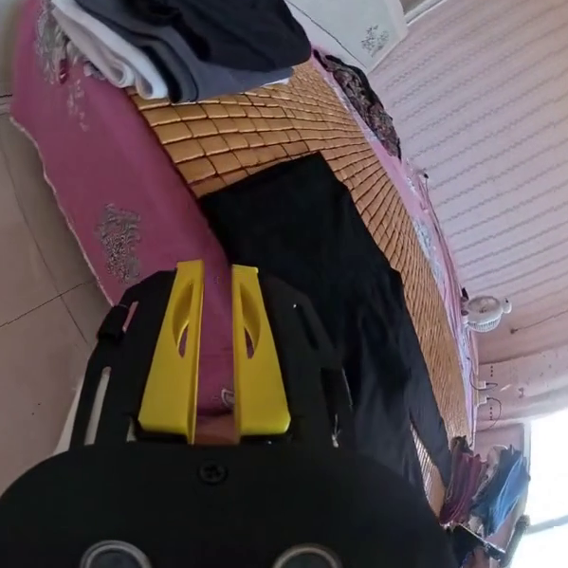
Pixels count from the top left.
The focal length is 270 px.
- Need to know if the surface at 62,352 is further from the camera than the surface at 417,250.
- nope
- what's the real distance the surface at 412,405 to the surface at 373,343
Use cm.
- 22.1 centimeters
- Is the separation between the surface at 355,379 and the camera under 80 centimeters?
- yep
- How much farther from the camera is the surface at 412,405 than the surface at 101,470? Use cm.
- 42.3 centimeters
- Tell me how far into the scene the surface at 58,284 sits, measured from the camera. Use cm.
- 47.7 centimeters
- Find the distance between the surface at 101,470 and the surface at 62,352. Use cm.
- 62.6 centimeters
